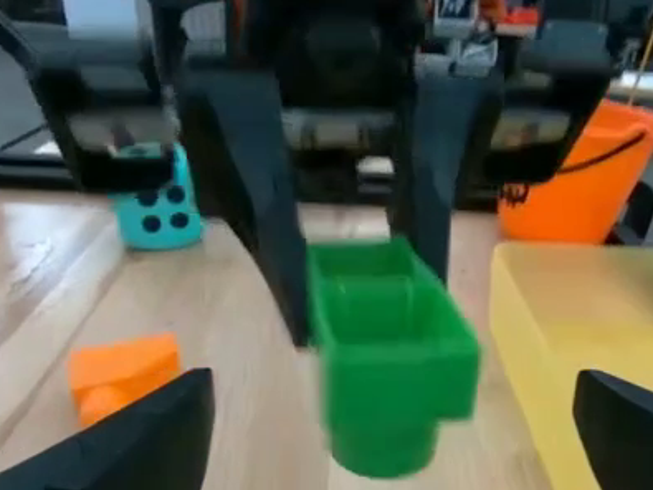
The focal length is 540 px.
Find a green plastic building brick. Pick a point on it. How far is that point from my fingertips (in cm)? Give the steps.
Where the fingertips would meet: pixel (400, 391), depth ~ 10.9 cm
Green plastic building brick: pixel (381, 403), depth ~ 11.0 cm
Ahead = object depth - fingertip depth = 11.0 - 10.9 = 0.1 cm
Right of the fingertips ~ -0.4 cm
Down from the fingertips ~ 0.3 cm
Distance = sqrt(ahead**2 + right**2 + down**2) = sqrt(0.1**2 + (-0.4)**2 + 0.3**2) = 0.5 cm
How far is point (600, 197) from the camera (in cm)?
50.7
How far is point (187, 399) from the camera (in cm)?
9.0
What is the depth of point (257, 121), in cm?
15.7
